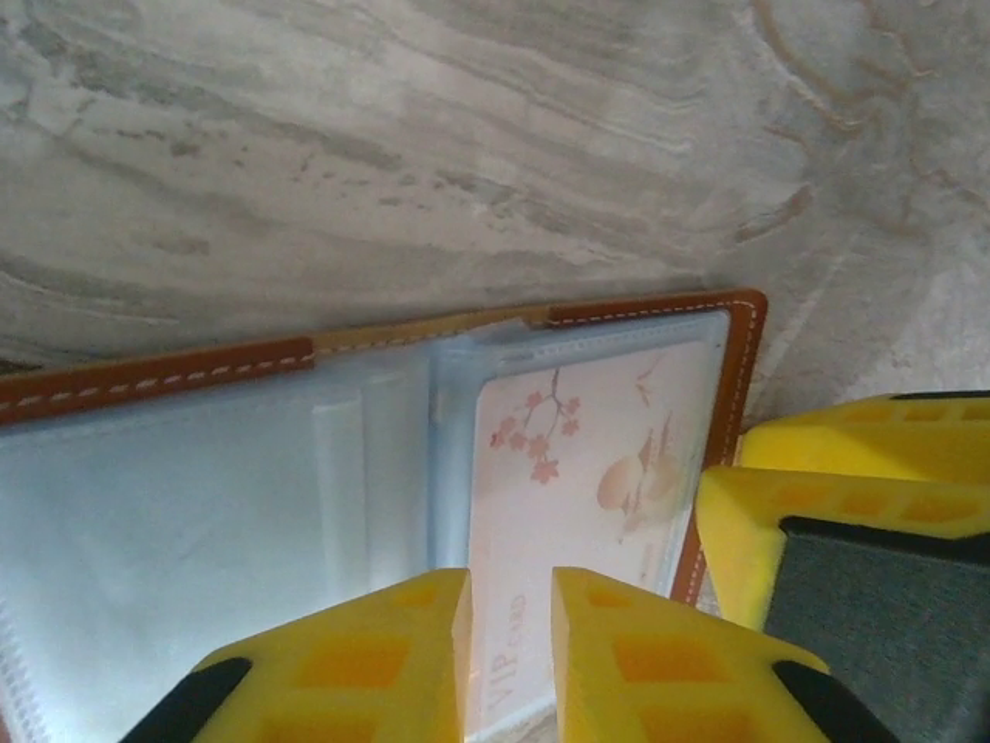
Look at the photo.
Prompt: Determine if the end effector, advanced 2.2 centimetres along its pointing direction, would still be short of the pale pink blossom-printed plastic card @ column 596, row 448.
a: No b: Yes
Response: b: Yes

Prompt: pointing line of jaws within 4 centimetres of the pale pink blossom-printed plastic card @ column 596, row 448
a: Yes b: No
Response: a: Yes

